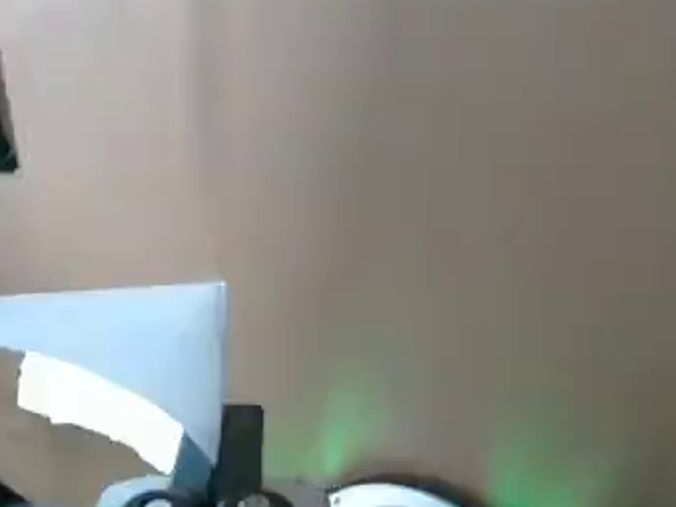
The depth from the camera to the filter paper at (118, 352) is 144 millimeters.
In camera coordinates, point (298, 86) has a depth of 430 millimeters.
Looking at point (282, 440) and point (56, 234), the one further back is point (282, 440).
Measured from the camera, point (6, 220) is 566 millimeters away.
